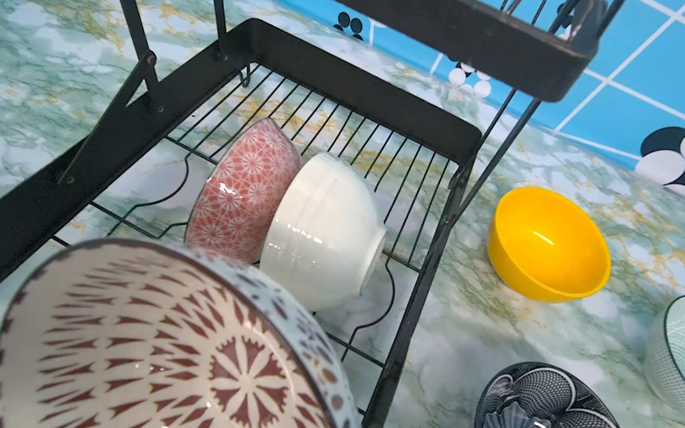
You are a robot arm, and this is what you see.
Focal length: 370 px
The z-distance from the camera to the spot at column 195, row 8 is 0.534 m.
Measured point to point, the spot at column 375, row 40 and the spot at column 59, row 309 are 0.571 m apart.
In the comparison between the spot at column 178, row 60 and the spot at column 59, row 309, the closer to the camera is the spot at column 59, row 309.
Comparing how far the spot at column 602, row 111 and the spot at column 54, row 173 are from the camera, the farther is the spot at column 602, row 111.
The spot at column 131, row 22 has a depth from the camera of 0.273 m.
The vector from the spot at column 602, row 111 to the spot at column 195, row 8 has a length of 0.583 m.
